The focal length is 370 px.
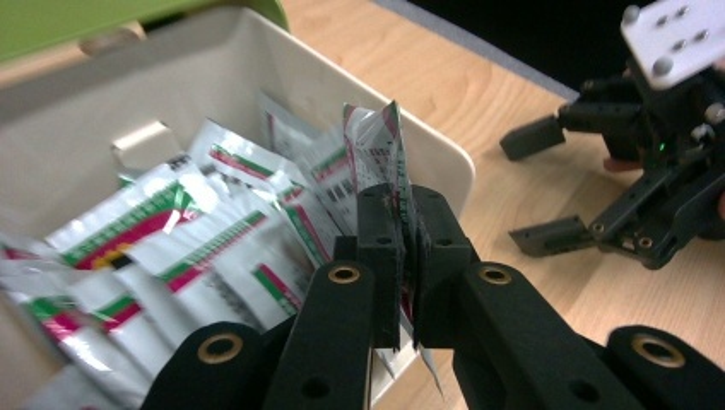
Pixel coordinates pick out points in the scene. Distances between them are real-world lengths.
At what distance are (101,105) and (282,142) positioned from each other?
0.261 ft

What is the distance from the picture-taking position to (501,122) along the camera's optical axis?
1.004ft

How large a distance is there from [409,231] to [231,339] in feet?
0.161

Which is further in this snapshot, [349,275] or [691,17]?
[691,17]

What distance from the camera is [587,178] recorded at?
0.273m

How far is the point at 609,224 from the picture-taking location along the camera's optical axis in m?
0.185

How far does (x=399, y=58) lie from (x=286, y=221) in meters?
0.251

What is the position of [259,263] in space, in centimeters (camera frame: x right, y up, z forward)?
(-4.0, -2.3, 14.4)

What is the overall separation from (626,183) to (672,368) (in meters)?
0.268

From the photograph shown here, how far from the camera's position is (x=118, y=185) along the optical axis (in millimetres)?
174

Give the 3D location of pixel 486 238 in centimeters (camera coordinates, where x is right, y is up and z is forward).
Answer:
(7.9, -2.1, 23.7)

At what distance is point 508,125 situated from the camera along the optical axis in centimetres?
30.4

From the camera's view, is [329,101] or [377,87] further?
[377,87]

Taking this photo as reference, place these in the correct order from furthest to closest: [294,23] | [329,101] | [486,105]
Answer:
1. [294,23]
2. [486,105]
3. [329,101]

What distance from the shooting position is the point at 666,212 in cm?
17.0

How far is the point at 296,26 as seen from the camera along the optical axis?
1.233 feet

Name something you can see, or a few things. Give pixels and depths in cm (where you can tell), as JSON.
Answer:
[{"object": "sachet", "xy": [377, 154]}, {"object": "white box", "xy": [445, 163], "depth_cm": 12.9}, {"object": "foil sachets", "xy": [183, 248]}]

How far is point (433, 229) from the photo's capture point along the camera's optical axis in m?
0.084
